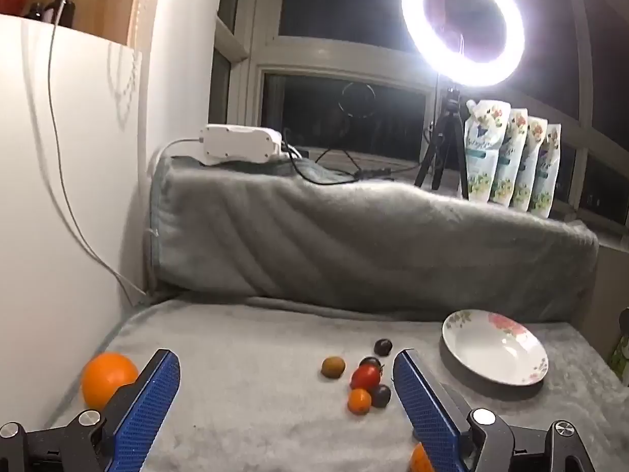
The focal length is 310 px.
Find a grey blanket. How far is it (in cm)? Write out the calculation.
Location: (237, 229)
Edges: (363, 311), (379, 180)
Apparent span = √((379 − 363)² + (311 − 180)²) = 132 px
True span ≈ 20.2 cm
Distance = focal length × true span ÷ apparent span = 310 × 20.2 ÷ 132 = 47.4 cm
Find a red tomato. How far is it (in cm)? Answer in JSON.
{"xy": [368, 374], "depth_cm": 32.8}
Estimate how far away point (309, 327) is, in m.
0.44
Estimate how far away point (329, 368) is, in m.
0.35
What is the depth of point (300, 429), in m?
0.28
